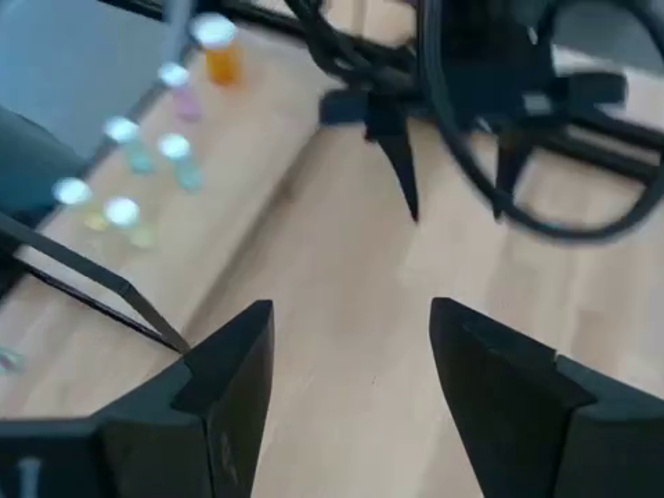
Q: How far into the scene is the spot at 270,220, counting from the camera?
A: 21 inches
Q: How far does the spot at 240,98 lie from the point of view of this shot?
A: 22 inches
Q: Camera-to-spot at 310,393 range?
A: 17 inches
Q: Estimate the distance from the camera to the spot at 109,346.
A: 18 inches
